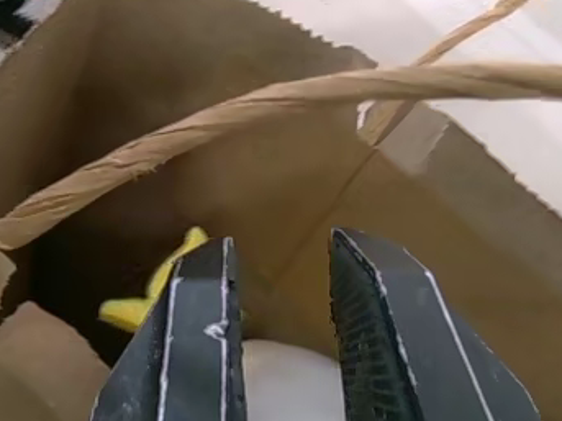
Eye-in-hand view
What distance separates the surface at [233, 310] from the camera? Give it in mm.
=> I'd say 75mm.
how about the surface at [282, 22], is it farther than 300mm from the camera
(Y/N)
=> N
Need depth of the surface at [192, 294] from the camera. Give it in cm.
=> The depth is 7.5cm.
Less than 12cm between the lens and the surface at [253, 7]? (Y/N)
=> N
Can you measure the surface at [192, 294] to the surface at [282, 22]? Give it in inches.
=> About 4.1in apart.
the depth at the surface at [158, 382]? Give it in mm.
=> 65mm, roughly.
